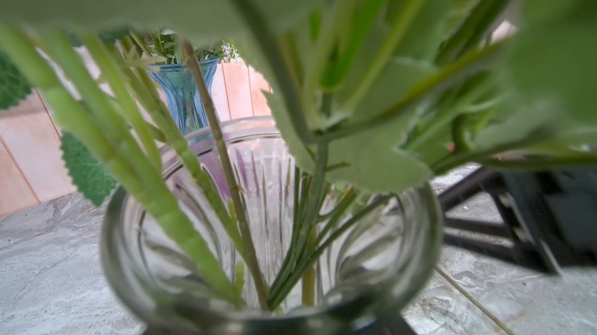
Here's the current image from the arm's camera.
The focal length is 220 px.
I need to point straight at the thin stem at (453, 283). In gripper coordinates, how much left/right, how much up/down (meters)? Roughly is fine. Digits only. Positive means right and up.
[+0.20, -0.15]
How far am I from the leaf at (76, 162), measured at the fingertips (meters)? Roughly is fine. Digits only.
0.08
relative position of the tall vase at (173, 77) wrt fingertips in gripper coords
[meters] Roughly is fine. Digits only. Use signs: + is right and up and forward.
[-0.13, +0.04, +0.22]
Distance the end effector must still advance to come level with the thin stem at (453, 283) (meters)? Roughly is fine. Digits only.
0.10
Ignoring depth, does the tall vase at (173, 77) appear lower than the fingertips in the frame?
no
